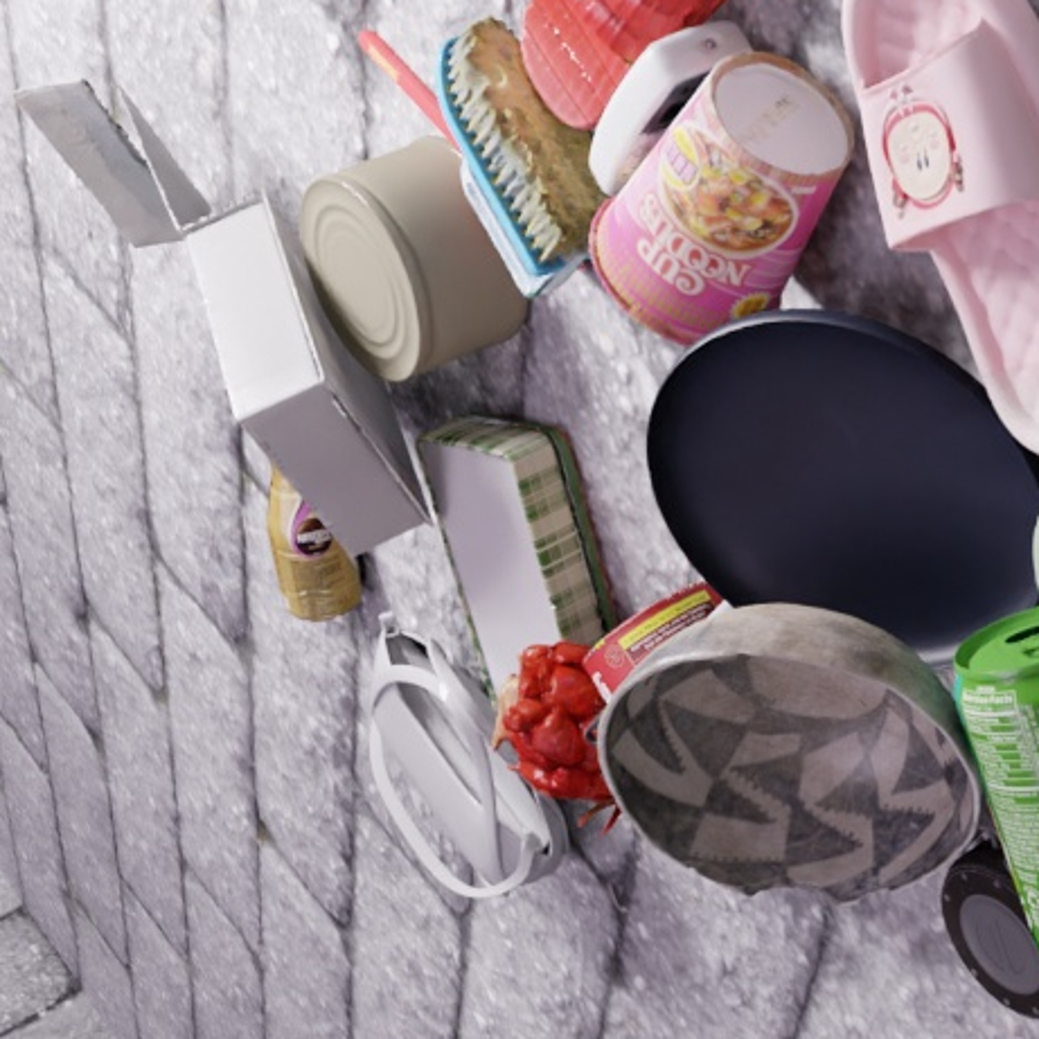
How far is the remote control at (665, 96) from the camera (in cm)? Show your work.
Edge pixels: (735, 23), (592, 174)
Real size parallel to the image plane ≈ 9.6 cm
Size in pixels = √((735 - 592)² + (174 - 23)²) = 208 px
Focal length ≈ 2070 px
Depth = focal length · real size / size in pixels = 2070 · 9.6 / 208 = 95.5 cm
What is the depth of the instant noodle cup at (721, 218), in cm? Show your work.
Edge pixels: (823, 86), (636, 323)
Real size parallel to the image plane ≈ 13.5 cm
Size in pixels = √((823 - 636)² + (323 - 86)²) = 302 px
Depth = focal length · real size / size in pixels = 2070 · 13.5 / 302 = 92.5 cm
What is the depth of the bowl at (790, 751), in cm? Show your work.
Edge pixels: (599, 754), (972, 754)
Real size parallel to the image plane ≈ 17.5 cm
Size in pixels = 972 - 599 = 373 px
Depth = focal length · real size / size in pixels = 2070 · 17.5 / 373 = 97.1 cm
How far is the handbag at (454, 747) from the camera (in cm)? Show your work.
Edge pixels: (384, 617), (549, 871)
Real size parallel to the image plane ≈ 20.0 cm
Size in pixels = √((549 - 384)² + (871 - 617)²) = 303 px
Depth = focal length · real size / size in pixels = 2070 · 20.0 / 303 = 136.6 cm
